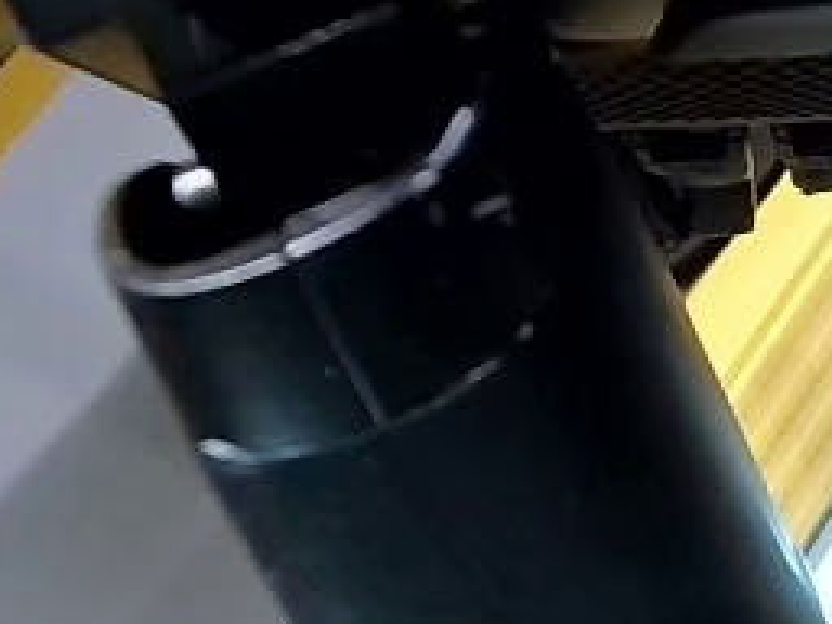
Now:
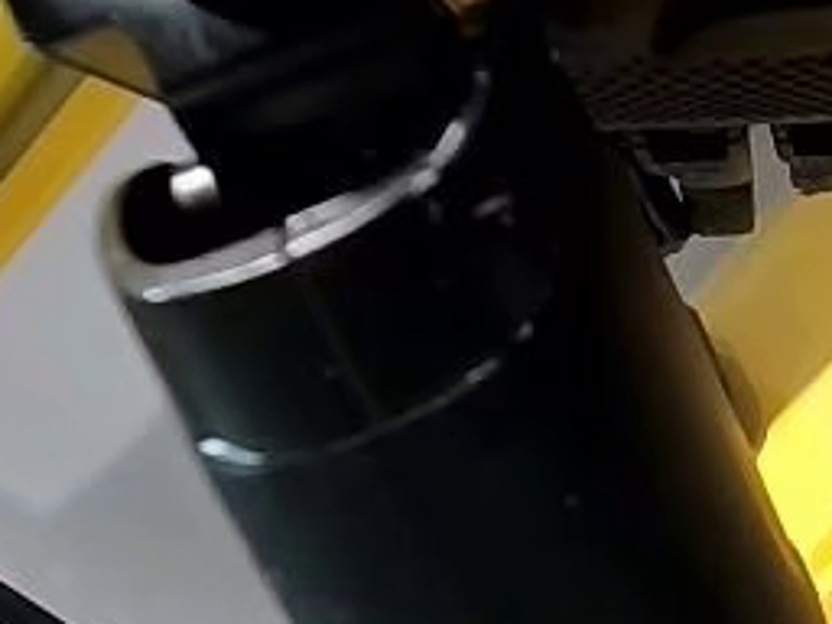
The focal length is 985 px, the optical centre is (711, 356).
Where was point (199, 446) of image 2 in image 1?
on the gripper
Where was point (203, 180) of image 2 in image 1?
on the gripper
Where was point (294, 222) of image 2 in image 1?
on the gripper
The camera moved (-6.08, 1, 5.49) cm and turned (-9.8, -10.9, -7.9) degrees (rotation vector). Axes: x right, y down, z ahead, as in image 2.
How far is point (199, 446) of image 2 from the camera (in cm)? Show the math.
In image 1: it moves with the camera, so can't triangulate
Estimated depth ≈ 5.7 cm
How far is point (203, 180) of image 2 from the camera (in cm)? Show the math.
In image 1: it moves with the camera, so can't triangulate
Estimated depth ≈ 5.6 cm
